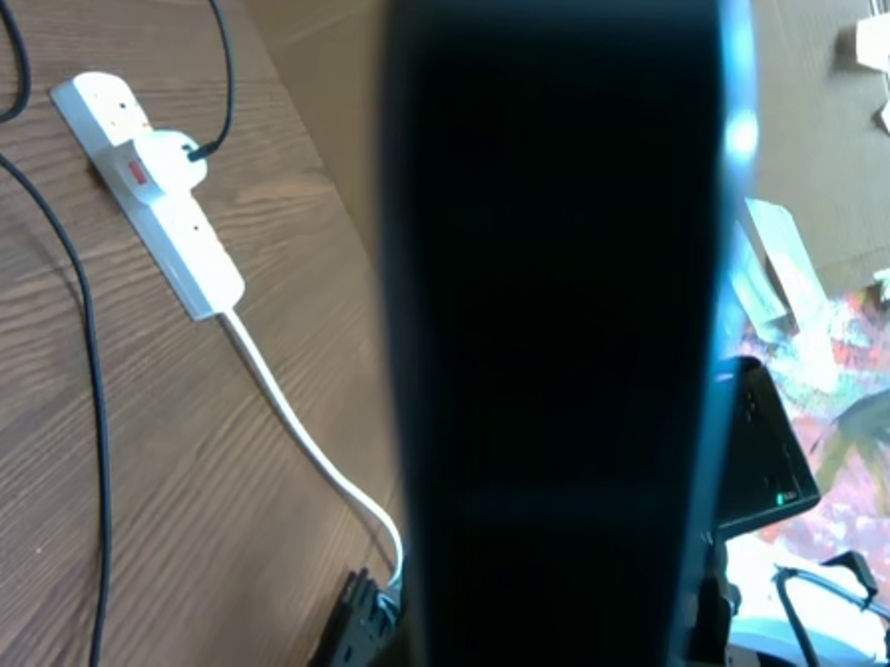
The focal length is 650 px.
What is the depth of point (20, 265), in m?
0.41
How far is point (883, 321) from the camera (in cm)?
96.2
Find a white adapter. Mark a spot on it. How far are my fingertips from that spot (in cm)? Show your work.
Where the fingertips would meet: pixel (536, 539), depth ≈ 9.5 cm
White adapter: pixel (150, 172), depth ≈ 48.3 cm
Ahead = object depth - fingertip depth = 48.3 - 9.5 = 38.8 cm
Right of the fingertips ≈ -29.4 cm
Down from the fingertips ≈ -13.8 cm
Straight-line distance = sqrt(ahead^2 + right^2 + down^2) = sqrt(38.8^2 + (-29.4)^2 + (-13.8)^2) = 50.6 cm
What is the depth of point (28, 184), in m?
0.41
